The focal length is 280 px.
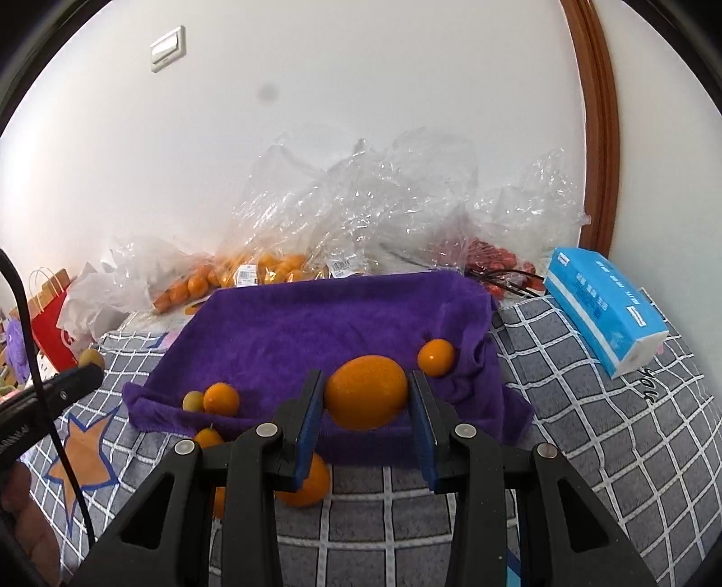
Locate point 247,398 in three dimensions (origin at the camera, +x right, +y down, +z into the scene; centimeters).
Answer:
(-11.3, 8.5, 23.6)

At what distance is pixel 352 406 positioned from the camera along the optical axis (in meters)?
0.102

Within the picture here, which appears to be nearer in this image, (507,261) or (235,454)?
(235,454)

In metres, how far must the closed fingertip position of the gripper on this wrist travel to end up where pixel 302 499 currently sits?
0.095

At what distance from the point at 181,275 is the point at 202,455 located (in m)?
0.427

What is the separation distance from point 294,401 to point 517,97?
1.738ft

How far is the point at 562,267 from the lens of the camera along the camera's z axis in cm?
25.6

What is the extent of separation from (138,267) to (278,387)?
0.296 meters

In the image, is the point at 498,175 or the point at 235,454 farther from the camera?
the point at 498,175

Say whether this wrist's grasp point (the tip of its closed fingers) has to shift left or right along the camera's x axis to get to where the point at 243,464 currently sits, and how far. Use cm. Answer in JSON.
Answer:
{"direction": "left", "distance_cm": 3.3}

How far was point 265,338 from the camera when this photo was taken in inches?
12.16

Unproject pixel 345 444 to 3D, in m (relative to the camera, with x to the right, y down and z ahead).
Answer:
(-0.014, 0.090, 0.167)

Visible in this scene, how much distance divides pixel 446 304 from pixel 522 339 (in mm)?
90

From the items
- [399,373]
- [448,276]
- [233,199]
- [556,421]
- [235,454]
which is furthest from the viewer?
[233,199]

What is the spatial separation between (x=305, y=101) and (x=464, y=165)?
28.8cm

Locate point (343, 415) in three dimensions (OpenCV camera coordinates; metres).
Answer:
(-0.009, 0.043, 0.104)

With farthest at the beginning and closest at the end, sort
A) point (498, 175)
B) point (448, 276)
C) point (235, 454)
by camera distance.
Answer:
point (498, 175)
point (448, 276)
point (235, 454)

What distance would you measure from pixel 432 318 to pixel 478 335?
8.2 cm

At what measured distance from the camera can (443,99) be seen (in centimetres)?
33.8

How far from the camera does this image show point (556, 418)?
17.4 centimetres

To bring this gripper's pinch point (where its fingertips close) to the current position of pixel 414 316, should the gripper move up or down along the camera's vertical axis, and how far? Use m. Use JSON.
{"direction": "up", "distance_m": 0.027}

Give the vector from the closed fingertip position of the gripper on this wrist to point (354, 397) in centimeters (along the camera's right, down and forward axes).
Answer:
(-0.6, -0.2, -2.7)

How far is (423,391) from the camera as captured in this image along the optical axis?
98mm

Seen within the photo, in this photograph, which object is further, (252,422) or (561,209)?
(561,209)

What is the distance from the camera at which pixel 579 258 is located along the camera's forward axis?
0.791ft

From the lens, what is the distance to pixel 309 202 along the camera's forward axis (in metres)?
0.389

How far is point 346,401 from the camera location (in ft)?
0.337
